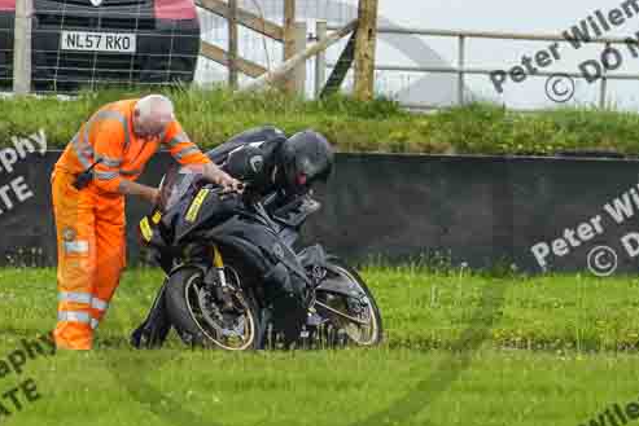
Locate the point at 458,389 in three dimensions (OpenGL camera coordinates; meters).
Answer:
(0.72, -0.92, -10.57)

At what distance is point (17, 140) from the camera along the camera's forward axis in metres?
17.0

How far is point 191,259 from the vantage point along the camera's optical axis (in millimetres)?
12300

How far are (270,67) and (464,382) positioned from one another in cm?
1128

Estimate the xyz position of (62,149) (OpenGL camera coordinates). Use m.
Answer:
(-2.23, 0.55, -17.64)

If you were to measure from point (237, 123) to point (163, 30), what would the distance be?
1.16m

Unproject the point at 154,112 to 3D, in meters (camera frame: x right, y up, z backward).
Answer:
(-1.02, 0.63, -12.62)

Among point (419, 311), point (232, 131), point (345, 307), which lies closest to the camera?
point (345, 307)

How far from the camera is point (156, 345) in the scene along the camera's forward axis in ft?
40.9

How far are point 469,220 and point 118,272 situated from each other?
5191mm

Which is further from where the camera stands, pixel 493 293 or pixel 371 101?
pixel 371 101

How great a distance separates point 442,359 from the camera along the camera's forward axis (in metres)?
11.8

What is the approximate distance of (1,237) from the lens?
54.6ft

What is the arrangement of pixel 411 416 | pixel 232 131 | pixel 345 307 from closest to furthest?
pixel 411 416, pixel 345 307, pixel 232 131

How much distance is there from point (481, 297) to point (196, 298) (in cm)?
452

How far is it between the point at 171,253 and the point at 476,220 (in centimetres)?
555

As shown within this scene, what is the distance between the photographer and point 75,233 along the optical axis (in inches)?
501

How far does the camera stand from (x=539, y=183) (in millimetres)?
17692

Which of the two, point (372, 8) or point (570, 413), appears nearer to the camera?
point (570, 413)

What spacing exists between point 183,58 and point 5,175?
11.3 feet

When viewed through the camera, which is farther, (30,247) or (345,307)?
(30,247)

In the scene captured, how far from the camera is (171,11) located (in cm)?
1937

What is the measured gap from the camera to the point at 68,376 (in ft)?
34.5
